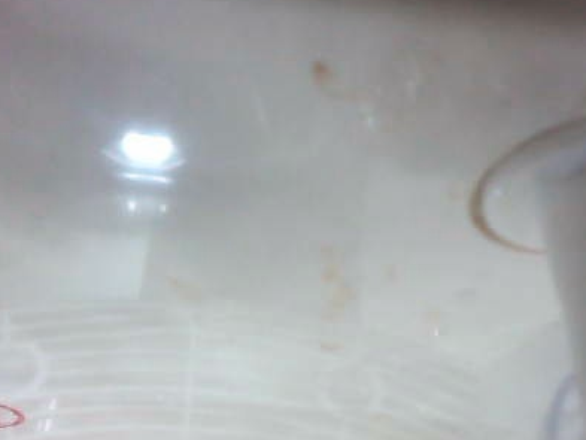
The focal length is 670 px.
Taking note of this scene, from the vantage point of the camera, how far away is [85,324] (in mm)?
131

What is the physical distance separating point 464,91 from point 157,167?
40mm

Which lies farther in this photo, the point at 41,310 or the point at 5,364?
the point at 5,364

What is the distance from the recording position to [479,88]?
0.077 m

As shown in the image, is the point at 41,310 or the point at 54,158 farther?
the point at 41,310

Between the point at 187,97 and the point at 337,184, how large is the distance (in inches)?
0.94

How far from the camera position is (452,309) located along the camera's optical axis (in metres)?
0.124

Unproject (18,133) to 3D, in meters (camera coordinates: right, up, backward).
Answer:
(-0.032, 0.010, -0.084)

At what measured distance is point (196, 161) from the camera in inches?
3.49

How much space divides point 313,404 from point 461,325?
0.057 meters

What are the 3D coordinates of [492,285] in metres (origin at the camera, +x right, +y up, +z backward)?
(0.035, -0.011, -0.116)

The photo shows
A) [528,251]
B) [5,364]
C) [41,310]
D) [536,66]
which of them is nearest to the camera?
[536,66]

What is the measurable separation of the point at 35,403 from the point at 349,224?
110 millimetres

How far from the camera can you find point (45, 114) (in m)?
0.081

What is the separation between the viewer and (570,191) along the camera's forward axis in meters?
0.092

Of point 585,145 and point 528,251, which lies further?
point 528,251

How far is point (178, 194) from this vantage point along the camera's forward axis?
0.310 feet

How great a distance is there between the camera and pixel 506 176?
0.294 feet

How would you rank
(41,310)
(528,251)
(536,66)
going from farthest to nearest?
(41,310) → (528,251) → (536,66)

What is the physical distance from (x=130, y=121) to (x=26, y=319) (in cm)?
6.3

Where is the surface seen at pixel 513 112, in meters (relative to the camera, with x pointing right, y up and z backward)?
(0.026, 0.013, -0.080)

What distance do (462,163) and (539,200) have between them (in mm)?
15

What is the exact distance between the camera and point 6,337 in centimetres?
13.6
